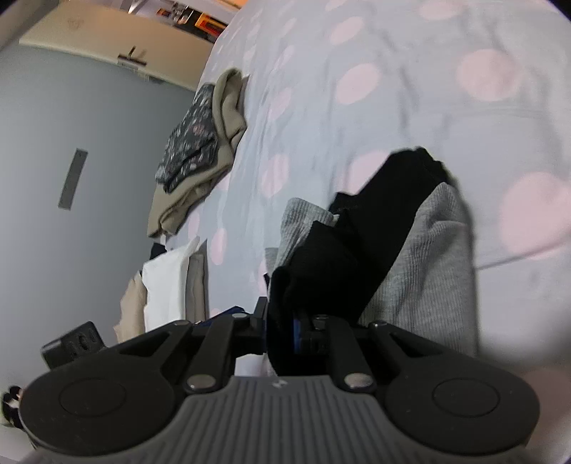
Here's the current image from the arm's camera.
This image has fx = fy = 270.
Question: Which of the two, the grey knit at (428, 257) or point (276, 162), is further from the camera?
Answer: Point (276, 162)

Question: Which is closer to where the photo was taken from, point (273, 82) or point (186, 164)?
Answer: Point (273, 82)

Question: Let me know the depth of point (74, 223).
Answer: Approx. 1.330 m

